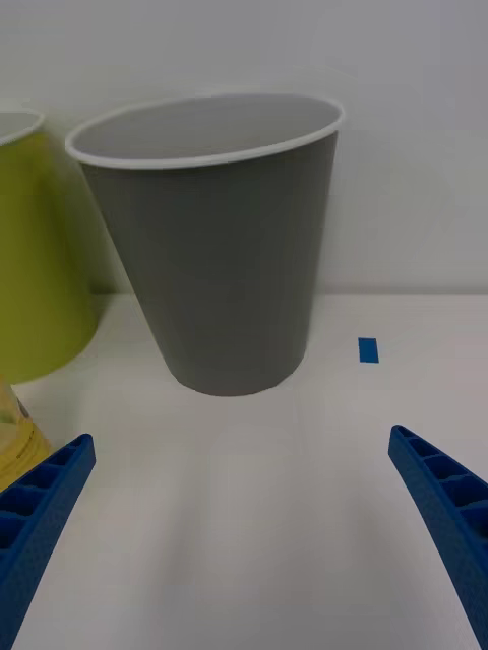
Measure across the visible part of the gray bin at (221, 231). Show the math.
True size ~ 28.2 cm
Opposite edges: (204, 98), (204, 392)
Size in pixels = 392 - 98 = 294 px
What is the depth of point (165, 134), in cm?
37.7
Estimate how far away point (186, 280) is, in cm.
29.6
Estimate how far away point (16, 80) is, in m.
0.383
